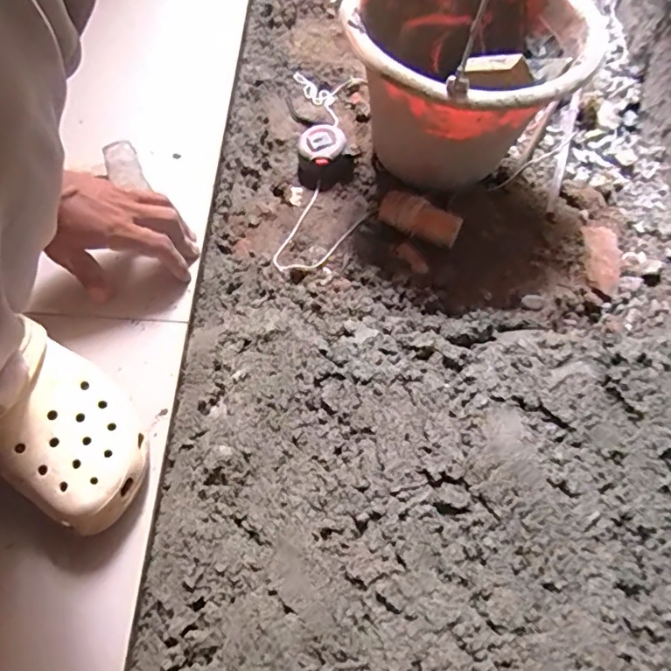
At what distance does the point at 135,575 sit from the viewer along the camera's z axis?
39.7 cm

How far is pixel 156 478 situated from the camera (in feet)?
1.428

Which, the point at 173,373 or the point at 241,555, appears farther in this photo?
the point at 173,373

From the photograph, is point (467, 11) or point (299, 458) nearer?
point (299, 458)

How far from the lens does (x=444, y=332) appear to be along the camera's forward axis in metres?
0.538

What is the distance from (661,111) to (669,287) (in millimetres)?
231

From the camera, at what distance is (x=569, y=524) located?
17.21 inches

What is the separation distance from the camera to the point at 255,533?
42.4cm

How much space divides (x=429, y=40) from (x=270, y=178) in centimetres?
26.0

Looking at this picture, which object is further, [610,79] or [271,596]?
[610,79]

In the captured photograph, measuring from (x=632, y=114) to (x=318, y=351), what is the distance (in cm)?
54.7

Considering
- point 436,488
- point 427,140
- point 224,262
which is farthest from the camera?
point 427,140

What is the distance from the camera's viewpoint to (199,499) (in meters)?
0.431

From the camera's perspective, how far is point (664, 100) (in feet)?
2.247

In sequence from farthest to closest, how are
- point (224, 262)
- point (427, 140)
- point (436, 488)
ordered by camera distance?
point (427, 140), point (224, 262), point (436, 488)

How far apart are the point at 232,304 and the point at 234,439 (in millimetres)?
152

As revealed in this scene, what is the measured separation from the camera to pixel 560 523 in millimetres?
437

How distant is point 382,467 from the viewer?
45.5 centimetres

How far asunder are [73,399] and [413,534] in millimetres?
296

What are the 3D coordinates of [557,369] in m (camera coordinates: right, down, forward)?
(0.202, 0.032, 0.509)

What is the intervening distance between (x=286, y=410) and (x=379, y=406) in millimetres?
83

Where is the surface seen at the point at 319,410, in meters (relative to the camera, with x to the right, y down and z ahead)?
(-0.015, 0.069, 0.486)

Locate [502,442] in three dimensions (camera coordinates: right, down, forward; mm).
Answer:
(143, 93, 471)
